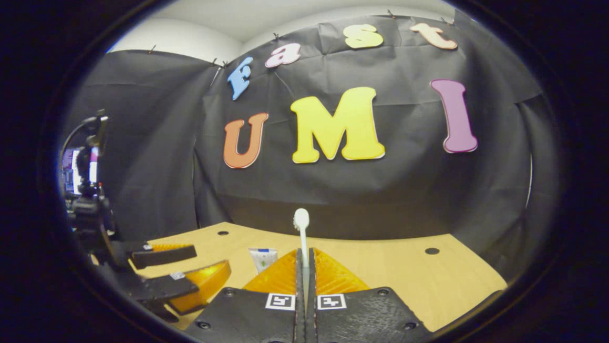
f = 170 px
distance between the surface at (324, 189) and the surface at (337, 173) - 8.4 cm.
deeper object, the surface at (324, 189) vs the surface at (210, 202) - The surface at (210, 202).
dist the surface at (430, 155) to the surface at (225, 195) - 98.7 cm.
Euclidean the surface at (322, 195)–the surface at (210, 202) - 75.0 cm.
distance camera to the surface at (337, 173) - 60.9 cm.
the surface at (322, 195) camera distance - 63.4 cm.
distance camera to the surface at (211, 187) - 94.1 cm.
